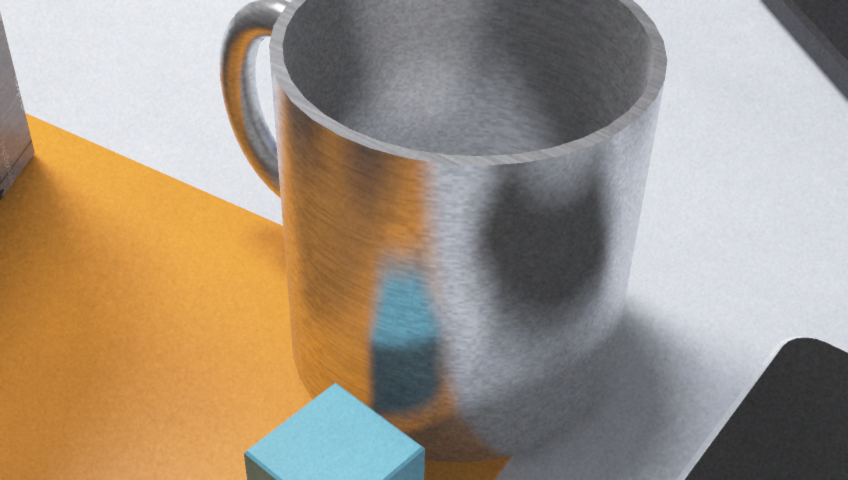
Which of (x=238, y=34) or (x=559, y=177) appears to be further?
(x=238, y=34)

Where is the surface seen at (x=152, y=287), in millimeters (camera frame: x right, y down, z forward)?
(-78, 14, 348)

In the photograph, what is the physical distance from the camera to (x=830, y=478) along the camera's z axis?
29.4cm

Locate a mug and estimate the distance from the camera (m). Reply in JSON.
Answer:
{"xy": [454, 244], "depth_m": 0.255}

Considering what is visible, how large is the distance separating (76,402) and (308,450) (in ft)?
0.26

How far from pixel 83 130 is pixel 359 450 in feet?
0.62

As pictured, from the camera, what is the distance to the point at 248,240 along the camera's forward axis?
364mm

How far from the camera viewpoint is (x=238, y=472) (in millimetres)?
300

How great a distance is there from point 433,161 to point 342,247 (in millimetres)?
37

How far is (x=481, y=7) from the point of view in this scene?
0.32m

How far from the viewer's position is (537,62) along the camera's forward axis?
1.051ft

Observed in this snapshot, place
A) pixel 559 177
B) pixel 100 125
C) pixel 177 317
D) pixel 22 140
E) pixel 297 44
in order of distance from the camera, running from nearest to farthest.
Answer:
pixel 559 177 < pixel 297 44 < pixel 177 317 < pixel 22 140 < pixel 100 125

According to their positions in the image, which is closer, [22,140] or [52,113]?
[22,140]

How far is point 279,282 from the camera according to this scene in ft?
1.15

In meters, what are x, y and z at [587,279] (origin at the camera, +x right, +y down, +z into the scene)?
(0.037, 0.009, 0.275)

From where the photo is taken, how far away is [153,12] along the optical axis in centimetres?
46.3

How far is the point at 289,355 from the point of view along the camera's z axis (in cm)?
33.0

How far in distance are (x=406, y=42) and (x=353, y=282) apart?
0.08 meters
